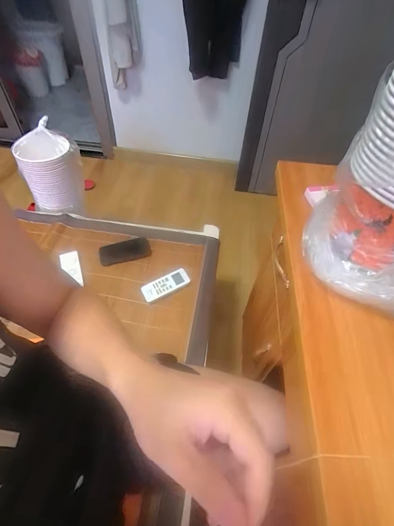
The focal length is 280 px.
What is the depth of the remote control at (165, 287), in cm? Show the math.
Edges: (143, 297), (188, 275)
True span across the line of sight ≈ 13.7 cm
Span in pixels = √((188 − 143)² + (297 − 275)²) = 50 px
Depth = focal length × true span ÷ span in pixels = 280 × 13.7 ÷ 50 = 76.7 cm
